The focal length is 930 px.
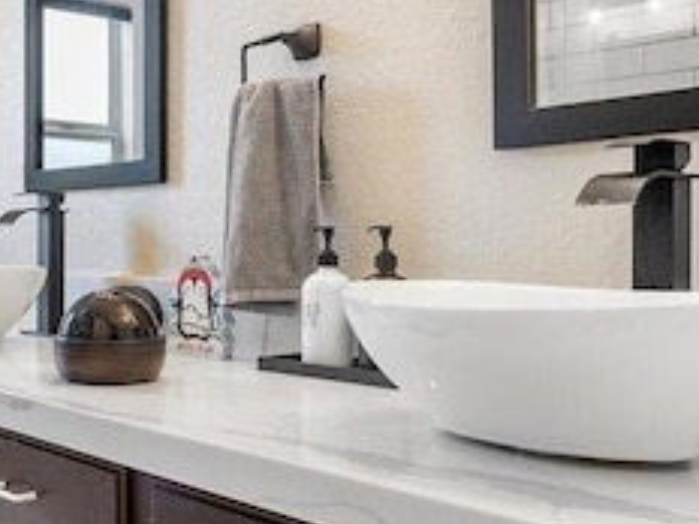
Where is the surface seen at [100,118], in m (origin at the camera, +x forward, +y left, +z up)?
(2.01, 0.55, 0.32)

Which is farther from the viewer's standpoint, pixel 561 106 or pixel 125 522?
pixel 561 106

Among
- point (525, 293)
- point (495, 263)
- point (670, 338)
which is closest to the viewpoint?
point (670, 338)

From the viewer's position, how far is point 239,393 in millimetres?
1271

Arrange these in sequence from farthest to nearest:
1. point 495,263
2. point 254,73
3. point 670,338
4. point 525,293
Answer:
point 254,73 > point 495,263 > point 525,293 > point 670,338

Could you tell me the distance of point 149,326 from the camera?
1309mm

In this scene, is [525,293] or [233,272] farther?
[233,272]

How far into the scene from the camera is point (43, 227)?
79.6 inches

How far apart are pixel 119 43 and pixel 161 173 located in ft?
1.08

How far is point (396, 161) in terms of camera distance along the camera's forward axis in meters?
1.55

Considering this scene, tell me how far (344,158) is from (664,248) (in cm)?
58

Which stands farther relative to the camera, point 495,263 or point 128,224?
point 128,224

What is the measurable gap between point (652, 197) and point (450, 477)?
493 millimetres

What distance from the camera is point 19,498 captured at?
118cm

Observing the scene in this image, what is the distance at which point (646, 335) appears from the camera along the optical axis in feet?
2.69

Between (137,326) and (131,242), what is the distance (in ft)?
2.38

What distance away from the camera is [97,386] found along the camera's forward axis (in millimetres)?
1266

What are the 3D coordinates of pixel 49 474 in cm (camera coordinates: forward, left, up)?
(114, 38, -28)

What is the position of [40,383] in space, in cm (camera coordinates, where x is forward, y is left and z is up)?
(127, 44, -18)

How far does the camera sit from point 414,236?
1.53 metres

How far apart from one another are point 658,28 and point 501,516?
2.64 feet

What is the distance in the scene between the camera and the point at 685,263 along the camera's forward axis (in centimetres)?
118

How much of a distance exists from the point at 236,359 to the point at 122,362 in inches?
14.7
